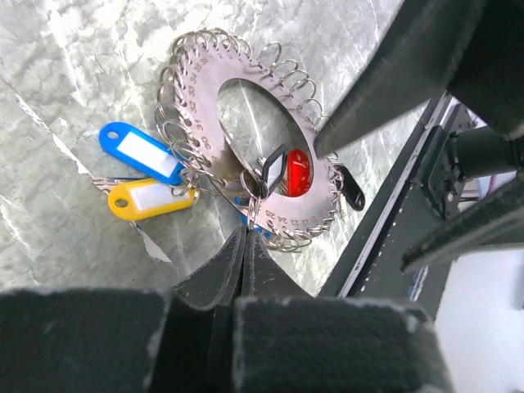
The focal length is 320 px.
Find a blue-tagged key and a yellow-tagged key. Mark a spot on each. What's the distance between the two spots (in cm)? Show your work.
Blue-tagged key: pixel (123, 141), depth ≈ 16.8 cm
Yellow-tagged key: pixel (139, 200), depth ≈ 16.6 cm
Offset across the image ≈ 3.2 cm
Depth offset = 16.8 − 16.6 = 0.2 cm
Distance = √(offset across the image² + depth offset²) = √(3.2² + 0.2²) = 3.2 cm
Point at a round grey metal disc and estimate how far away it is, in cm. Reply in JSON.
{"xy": [217, 65], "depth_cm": 20.2}
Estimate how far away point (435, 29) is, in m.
0.119
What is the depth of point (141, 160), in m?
0.170
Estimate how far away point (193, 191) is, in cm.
18.6
